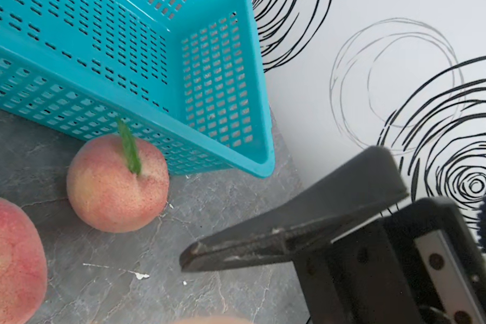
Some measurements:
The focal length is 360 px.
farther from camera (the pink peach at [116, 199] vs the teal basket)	teal basket
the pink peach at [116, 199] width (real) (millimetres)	76
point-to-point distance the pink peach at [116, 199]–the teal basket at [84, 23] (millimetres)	207
